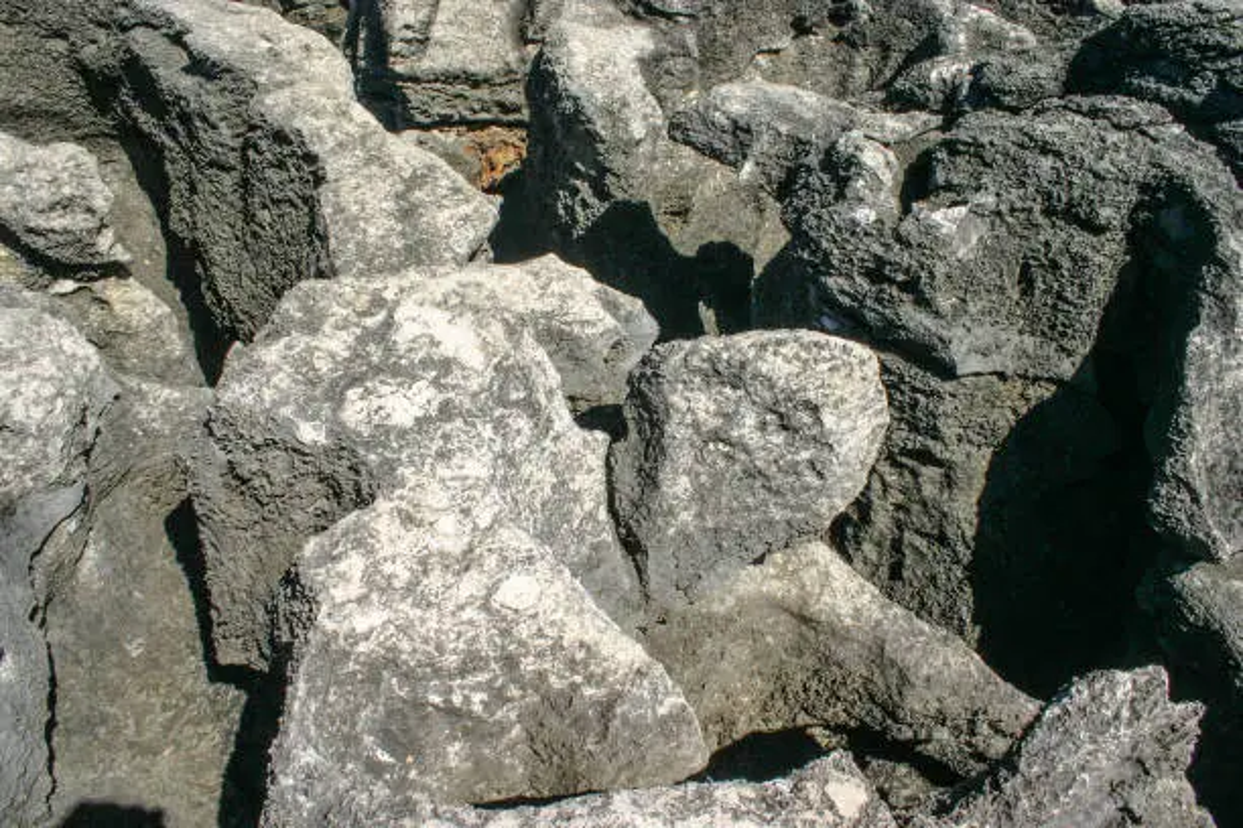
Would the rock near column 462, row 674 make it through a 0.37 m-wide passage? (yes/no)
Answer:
No.
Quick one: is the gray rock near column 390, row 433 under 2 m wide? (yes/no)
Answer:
Yes.
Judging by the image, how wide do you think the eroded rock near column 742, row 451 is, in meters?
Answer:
0.35 m wide.
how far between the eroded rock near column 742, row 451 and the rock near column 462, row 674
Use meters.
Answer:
Roughly 0.58 m.
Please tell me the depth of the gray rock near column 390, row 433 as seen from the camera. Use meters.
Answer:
Somewhere near 2.79 m.
